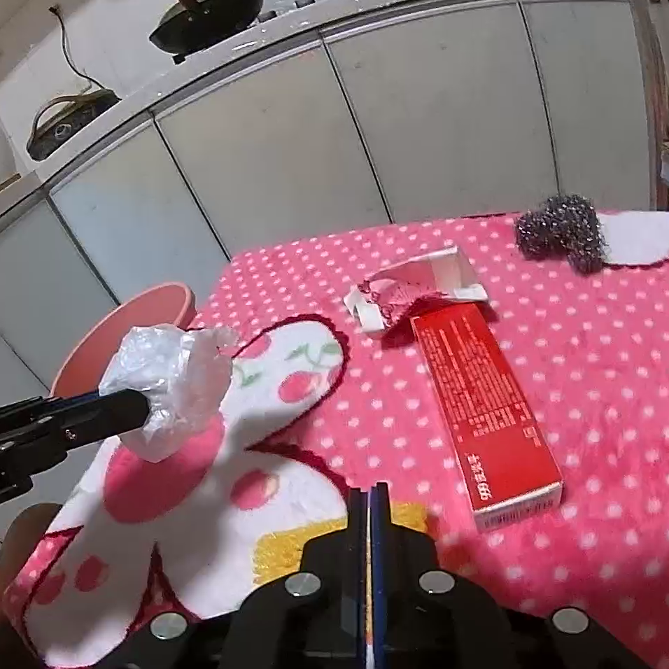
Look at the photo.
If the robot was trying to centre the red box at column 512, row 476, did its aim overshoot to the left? Yes.
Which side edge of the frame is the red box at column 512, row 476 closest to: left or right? Right.
